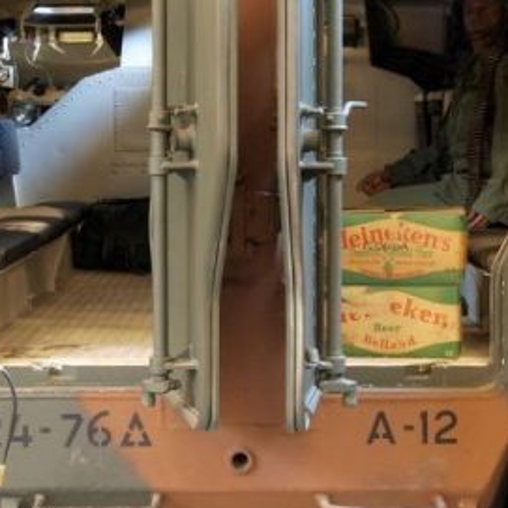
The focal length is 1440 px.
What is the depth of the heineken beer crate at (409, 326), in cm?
409.0
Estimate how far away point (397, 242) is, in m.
4.074
